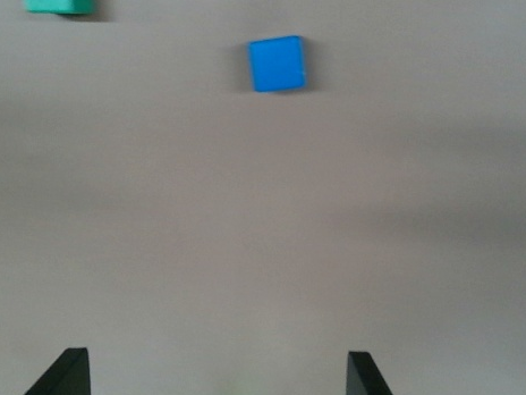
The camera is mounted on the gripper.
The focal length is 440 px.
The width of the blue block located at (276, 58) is 5.3 centimetres.
